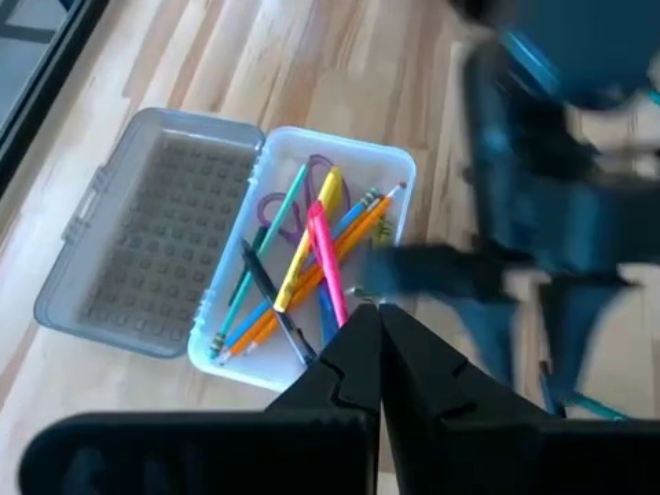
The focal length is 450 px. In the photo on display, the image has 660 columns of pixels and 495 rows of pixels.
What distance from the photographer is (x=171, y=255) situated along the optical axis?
40.1 centimetres

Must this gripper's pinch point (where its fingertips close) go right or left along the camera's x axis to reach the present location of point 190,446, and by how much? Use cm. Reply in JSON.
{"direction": "left", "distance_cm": 2.4}

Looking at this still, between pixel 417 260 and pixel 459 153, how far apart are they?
0.776ft

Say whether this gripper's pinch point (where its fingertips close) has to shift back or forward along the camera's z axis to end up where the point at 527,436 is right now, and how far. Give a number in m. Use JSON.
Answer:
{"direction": "back", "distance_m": 0.070}

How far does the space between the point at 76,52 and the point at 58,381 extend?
14.24 inches

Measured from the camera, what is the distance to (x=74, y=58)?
19.82 inches

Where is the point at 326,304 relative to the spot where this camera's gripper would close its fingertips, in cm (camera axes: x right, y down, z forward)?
(-1.6, 2.6, 24.8)

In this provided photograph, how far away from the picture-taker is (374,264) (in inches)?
9.25

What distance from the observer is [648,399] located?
32.0 centimetres

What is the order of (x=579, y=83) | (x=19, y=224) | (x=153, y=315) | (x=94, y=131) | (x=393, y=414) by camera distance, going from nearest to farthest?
1. (x=393, y=414)
2. (x=579, y=83)
3. (x=153, y=315)
4. (x=19, y=224)
5. (x=94, y=131)

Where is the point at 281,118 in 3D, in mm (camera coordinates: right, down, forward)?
(-49, -130, 453)

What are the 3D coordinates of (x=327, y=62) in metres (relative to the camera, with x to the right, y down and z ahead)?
(-0.002, -0.198, 0.479)

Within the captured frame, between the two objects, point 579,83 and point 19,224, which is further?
point 19,224

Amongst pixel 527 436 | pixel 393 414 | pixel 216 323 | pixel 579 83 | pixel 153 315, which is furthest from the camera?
pixel 153 315

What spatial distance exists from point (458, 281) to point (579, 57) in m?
0.111

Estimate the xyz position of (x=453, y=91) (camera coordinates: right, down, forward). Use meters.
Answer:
(0.126, -0.159, 0.450)

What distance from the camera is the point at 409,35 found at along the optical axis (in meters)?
0.486

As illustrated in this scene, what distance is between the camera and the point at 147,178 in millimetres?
433

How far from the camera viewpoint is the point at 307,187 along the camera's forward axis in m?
0.405

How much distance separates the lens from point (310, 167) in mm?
412

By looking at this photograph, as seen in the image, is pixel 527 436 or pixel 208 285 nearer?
pixel 527 436

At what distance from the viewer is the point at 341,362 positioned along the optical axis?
0.074 metres

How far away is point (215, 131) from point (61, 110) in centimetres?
17.6

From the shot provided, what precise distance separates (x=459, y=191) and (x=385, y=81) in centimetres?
14.8

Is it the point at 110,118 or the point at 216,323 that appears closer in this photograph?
the point at 216,323

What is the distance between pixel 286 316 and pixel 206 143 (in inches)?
8.02

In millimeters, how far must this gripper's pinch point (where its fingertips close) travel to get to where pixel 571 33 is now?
137
